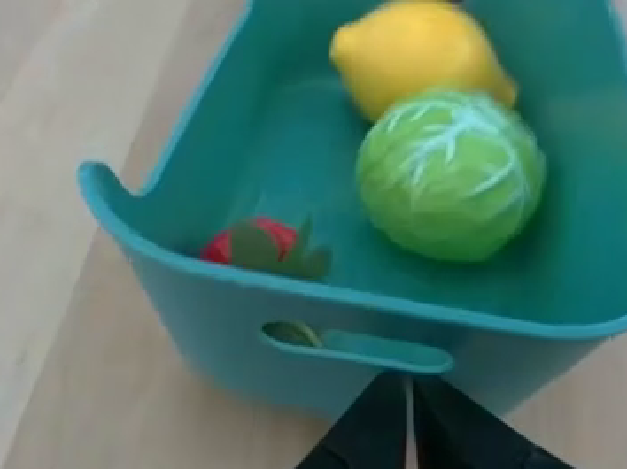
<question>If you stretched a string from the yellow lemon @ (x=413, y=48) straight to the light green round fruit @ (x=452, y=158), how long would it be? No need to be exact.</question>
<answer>~5 cm</answer>
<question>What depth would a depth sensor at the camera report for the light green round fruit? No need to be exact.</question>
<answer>~15 cm</answer>
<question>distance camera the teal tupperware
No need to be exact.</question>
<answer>~9 cm</answer>
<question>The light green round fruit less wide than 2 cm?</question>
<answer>no</answer>
